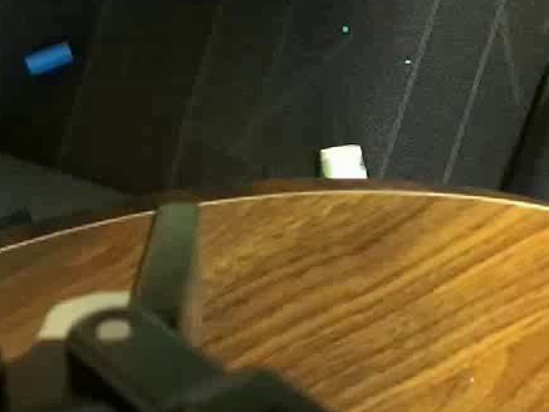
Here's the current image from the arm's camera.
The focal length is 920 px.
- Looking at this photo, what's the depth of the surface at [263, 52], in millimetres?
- 1289 mm
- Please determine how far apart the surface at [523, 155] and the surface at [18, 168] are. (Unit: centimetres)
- 73.3 cm
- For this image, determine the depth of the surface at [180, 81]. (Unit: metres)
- 1.272 m
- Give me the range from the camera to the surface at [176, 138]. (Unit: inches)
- 50.7 in
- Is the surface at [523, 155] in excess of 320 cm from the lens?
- Nope
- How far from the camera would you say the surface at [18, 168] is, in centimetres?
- 119.2 cm
